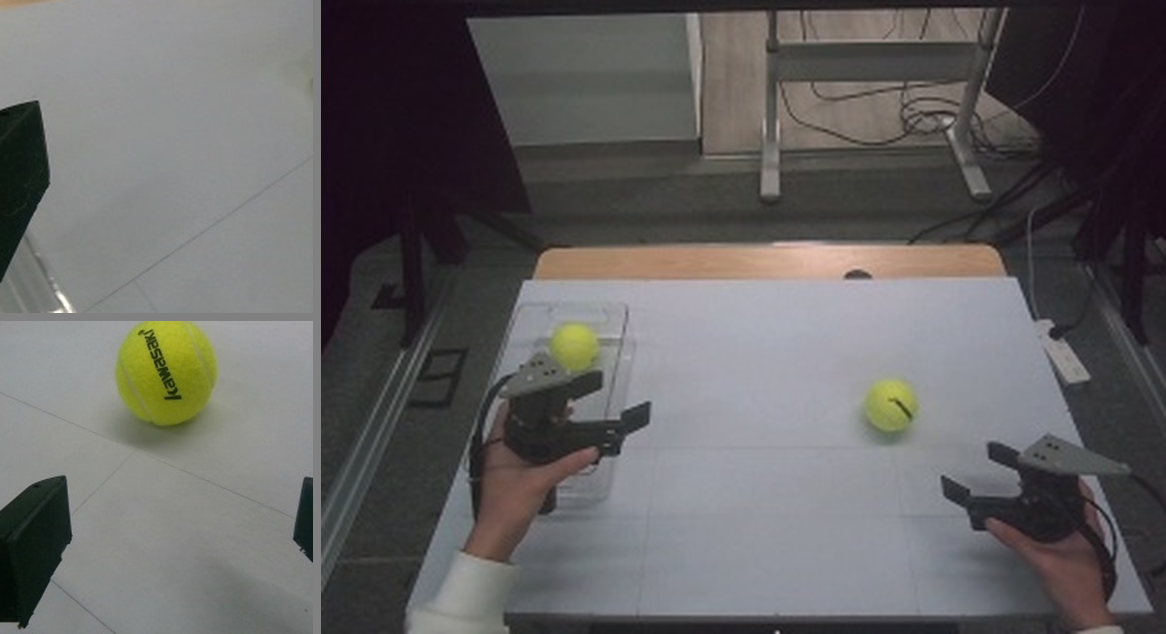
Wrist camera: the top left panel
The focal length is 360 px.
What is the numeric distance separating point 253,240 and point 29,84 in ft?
0.72

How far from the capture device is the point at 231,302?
0.722ft

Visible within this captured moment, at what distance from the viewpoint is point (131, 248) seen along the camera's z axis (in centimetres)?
23.0

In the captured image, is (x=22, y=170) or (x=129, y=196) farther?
(x=129, y=196)

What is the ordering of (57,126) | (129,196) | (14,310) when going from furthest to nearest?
(57,126) > (129,196) > (14,310)

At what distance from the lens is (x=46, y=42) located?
0.35 metres

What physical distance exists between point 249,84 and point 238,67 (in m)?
0.03

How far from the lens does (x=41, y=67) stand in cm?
32.5

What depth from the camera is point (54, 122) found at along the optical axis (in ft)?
0.94

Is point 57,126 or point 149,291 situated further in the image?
point 57,126

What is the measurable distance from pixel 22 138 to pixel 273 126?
0.28 m

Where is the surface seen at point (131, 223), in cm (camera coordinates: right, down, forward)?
(-1.6, 4.4, 24.1)

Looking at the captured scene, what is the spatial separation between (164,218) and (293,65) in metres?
0.26

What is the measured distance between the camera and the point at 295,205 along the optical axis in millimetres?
277

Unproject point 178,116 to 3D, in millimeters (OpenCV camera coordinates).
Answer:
(19, -35, 314)

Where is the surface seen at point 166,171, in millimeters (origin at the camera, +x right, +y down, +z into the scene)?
(8, 11, 274)

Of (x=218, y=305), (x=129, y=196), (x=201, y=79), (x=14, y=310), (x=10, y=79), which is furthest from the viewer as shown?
(x=201, y=79)

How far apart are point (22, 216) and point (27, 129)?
2.1 cm

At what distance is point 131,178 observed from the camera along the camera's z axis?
264 mm

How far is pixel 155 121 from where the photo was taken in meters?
0.30

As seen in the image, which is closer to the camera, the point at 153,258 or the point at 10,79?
the point at 153,258

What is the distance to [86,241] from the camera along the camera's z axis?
228mm

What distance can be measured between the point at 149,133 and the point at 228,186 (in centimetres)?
7.6
